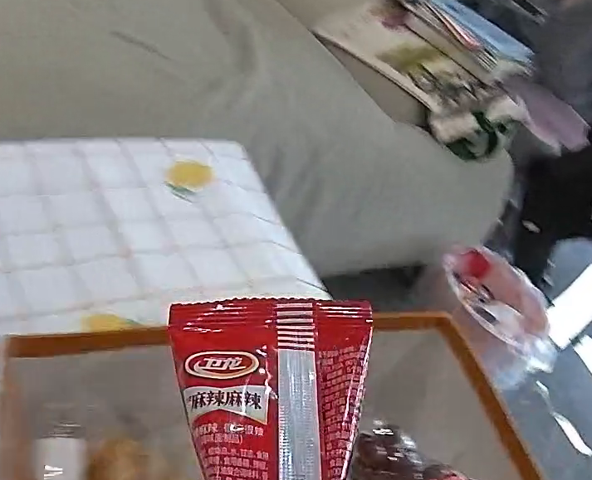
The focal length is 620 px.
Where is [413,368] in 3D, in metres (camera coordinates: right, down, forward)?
(0.083, 0.089, 0.424)

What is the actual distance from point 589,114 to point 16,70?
3.666 feet

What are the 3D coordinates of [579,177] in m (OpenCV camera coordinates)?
(0.570, -0.145, 1.162)

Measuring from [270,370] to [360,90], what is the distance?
84.7cm

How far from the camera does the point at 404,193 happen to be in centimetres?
92.0

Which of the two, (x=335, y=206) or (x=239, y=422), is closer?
(x=239, y=422)

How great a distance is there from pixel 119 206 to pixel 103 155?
0.072 metres

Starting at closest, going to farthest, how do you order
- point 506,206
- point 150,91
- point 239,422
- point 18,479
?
point 239,422 → point 18,479 → point 150,91 → point 506,206

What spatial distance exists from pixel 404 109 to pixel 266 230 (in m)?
0.469

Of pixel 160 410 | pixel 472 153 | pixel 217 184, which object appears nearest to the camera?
pixel 160 410

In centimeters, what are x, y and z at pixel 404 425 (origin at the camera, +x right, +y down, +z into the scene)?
(8.0, 13.3, 42.9)

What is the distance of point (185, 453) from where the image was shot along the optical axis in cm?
32.3

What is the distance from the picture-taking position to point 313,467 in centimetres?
13.5

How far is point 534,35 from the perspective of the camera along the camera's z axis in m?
1.139

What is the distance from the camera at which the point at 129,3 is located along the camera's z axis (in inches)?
30.96

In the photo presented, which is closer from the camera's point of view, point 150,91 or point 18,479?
point 18,479

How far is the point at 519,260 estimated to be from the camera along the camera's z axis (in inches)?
51.58

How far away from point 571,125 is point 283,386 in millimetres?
1231

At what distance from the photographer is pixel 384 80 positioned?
97.9 cm

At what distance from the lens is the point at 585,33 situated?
106.8cm

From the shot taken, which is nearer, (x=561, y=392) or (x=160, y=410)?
(x=160, y=410)

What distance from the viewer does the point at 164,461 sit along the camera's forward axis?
0.994 ft
